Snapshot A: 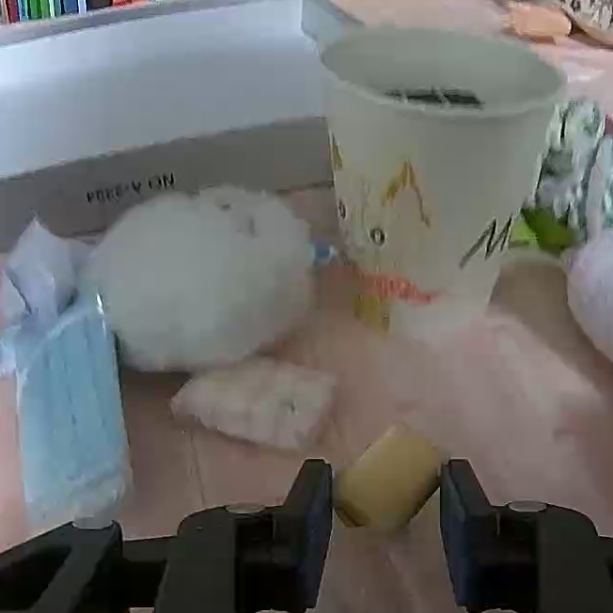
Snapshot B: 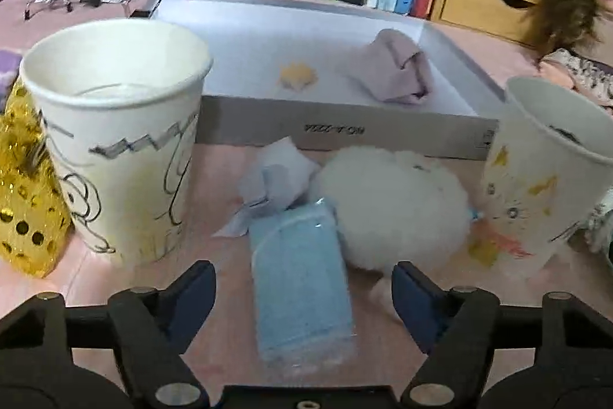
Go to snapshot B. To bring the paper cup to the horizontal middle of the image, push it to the right.
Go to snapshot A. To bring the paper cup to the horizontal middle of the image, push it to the left.
